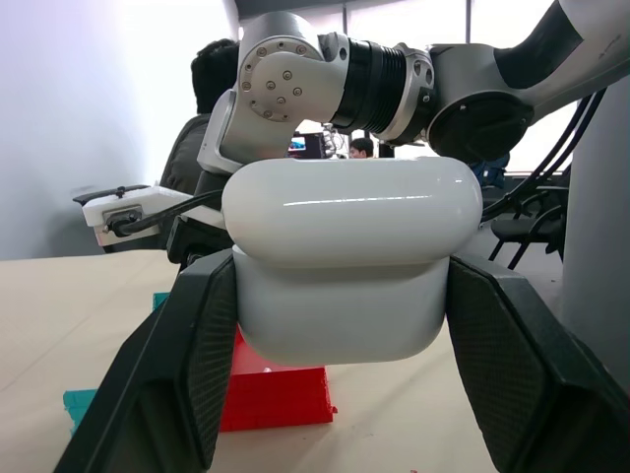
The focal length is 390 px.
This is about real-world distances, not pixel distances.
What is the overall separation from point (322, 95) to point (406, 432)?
0.729 ft

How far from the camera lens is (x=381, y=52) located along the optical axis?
0.815 ft

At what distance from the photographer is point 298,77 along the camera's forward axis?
233 mm

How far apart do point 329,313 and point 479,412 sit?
37mm

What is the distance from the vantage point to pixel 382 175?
0.081 m

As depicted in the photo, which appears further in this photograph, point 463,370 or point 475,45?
point 475,45

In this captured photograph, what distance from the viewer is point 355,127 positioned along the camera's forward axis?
0.882 ft

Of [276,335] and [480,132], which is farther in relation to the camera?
[480,132]

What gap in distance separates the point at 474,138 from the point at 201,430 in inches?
10.26

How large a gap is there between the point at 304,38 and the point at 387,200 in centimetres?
18.8

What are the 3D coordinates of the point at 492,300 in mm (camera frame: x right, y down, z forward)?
(35, 12, 73)

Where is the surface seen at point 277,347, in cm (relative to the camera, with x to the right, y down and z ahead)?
(-0.8, 2.6, 9.1)

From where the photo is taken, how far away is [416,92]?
0.828 ft

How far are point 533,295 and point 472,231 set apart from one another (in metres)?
0.017

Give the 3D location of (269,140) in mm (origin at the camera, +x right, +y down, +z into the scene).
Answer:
(-27, -66, 260)

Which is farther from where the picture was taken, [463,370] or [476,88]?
[476,88]

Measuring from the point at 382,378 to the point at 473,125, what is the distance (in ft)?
0.650

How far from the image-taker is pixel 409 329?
0.294ft

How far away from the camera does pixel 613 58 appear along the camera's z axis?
0.228 m

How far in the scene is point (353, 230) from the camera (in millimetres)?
77

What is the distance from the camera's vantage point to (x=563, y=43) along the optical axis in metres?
0.231
